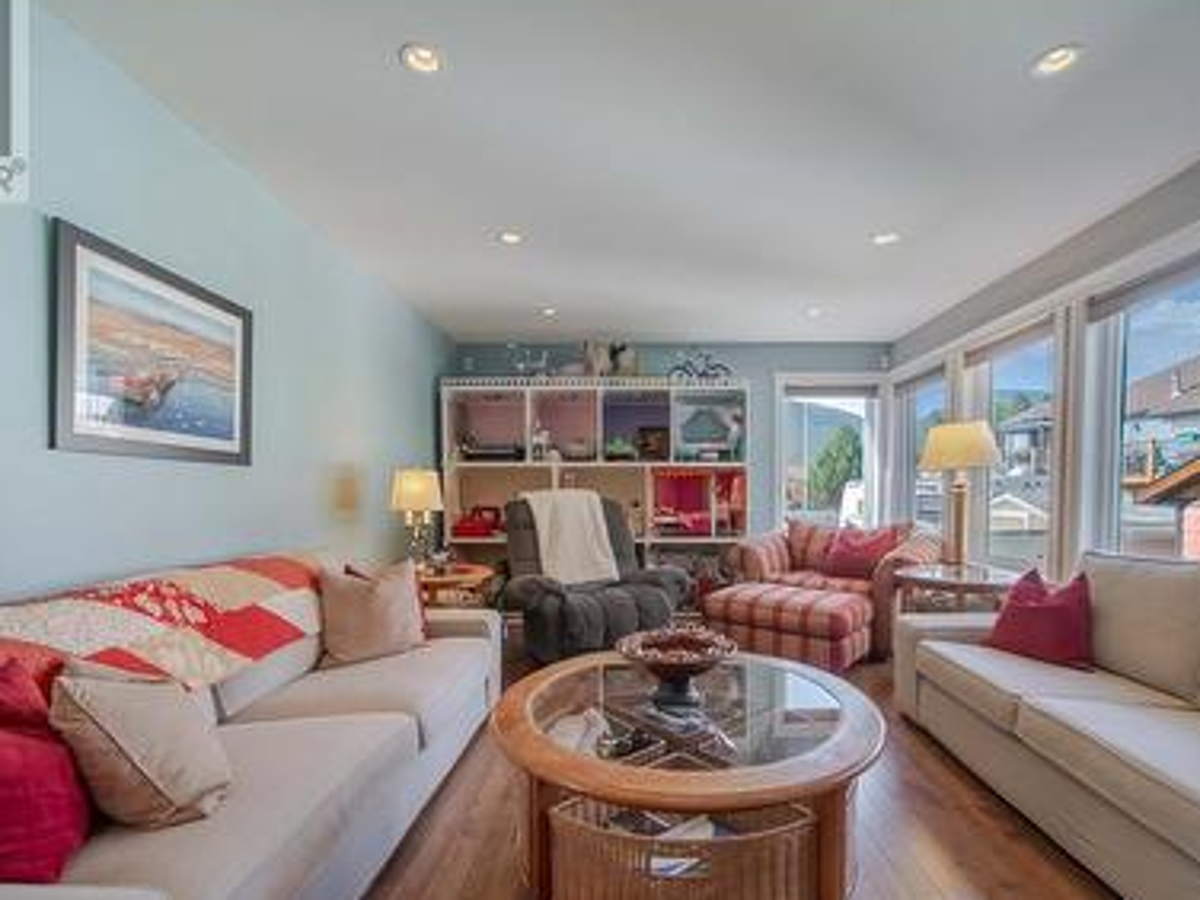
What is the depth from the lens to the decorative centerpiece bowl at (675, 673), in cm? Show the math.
Edges: (617, 649), (734, 649)
Physical span parallel to the image plane ≈ 34.4 cm
Apparent span = 734 - 617 = 117 px
Focal length ≈ 600 px
Distance from the camera = focal length * physical span / apparent span = 600 * 34.4 / 117 = 176.4 cm
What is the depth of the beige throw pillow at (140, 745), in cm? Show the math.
Edges: (53, 727), (219, 727)
Physical span parallel to the image plane ≈ 31.6 cm
Apparent span = 219 - 53 = 166 px
Distance from the camera = focal length * physical span / apparent span = 600 * 31.6 / 166 = 114.2 cm
